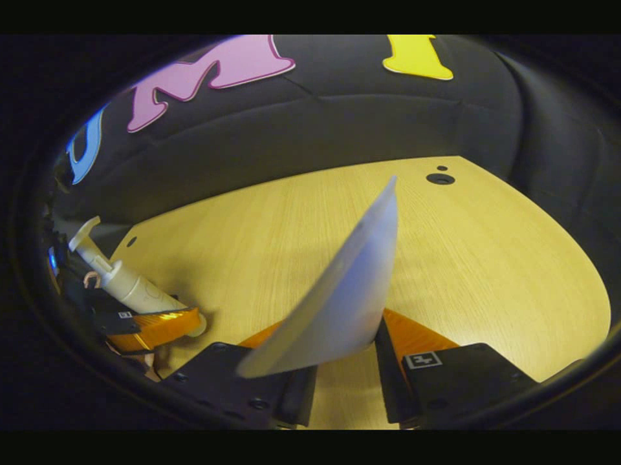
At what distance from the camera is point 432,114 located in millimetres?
303

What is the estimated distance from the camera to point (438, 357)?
0.177ft

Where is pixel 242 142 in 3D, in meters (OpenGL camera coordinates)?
(-0.165, 0.235, -0.377)

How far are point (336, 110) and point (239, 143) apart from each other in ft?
0.739

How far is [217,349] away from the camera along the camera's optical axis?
0.233 feet

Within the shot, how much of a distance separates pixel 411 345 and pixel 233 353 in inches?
3.71

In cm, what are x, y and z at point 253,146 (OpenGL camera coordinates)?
(-14.0, 22.3, -39.1)

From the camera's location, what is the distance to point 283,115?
1.079ft

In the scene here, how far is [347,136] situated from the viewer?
37.9 centimetres

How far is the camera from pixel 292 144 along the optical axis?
1.296ft

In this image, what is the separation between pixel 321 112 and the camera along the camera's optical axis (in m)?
0.325

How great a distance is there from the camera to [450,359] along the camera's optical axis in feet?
0.160

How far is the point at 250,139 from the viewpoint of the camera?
0.375 meters

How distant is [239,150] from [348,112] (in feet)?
0.844

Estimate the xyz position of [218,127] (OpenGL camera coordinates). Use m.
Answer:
(-0.222, 0.272, -0.329)
